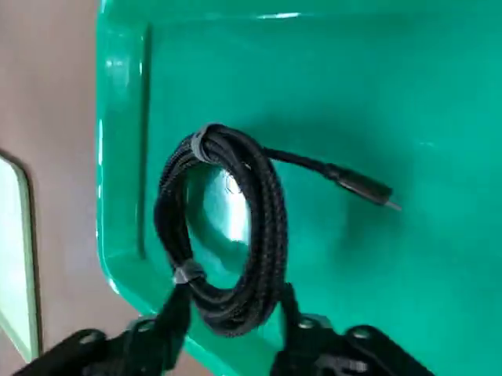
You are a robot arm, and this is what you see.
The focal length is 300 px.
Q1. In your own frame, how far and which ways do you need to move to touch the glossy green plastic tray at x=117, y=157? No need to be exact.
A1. 11 cm left, then 7 cm up, then 12 cm forward.

